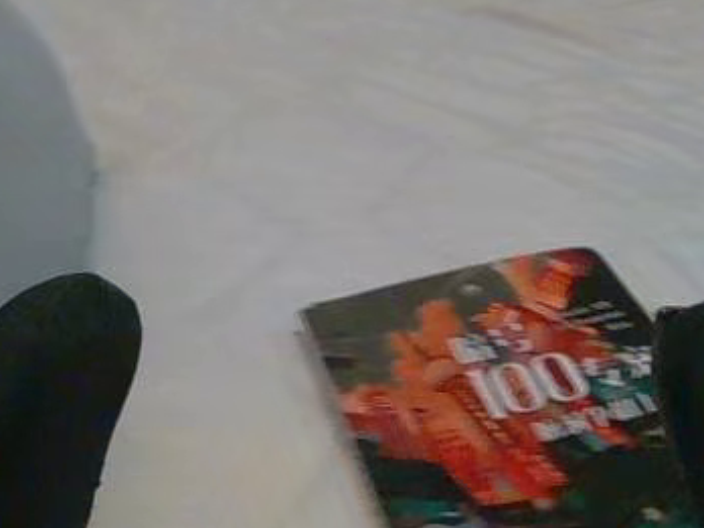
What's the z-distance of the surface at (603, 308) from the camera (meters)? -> approximately 0.378 m
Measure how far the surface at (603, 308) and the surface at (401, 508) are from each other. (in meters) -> approximately 0.140 m
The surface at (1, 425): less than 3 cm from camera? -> no
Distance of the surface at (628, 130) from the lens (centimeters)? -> approximately 54.9 cm
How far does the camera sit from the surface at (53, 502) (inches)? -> approximately 3.0 in
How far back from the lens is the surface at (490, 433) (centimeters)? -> approximately 32.9 cm
